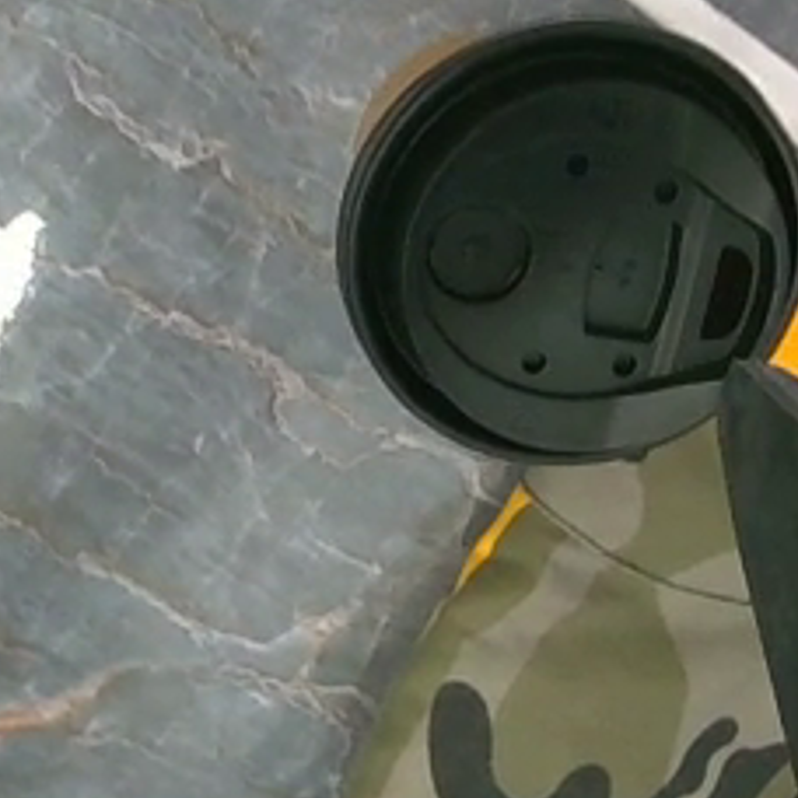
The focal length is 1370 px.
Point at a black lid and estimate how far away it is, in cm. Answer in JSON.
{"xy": [575, 201], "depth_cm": 24.8}
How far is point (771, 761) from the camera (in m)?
0.374
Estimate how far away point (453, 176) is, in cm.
24.4
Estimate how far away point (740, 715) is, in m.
0.368
